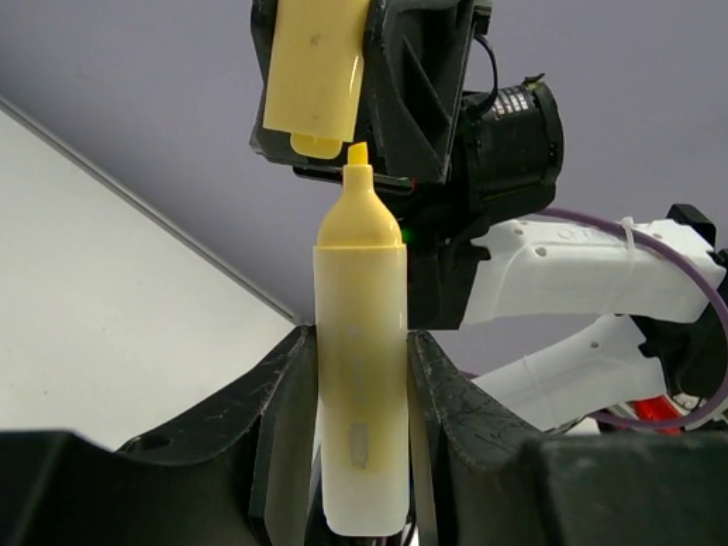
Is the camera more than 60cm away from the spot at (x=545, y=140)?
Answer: Nope
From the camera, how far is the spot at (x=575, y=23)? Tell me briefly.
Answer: In camera coordinates, the spot at (x=575, y=23) has a depth of 59.6cm.
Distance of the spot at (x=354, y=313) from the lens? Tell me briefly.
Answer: In this image, the depth of the spot at (x=354, y=313) is roughly 14.0cm.
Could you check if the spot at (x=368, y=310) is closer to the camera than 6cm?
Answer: Nope
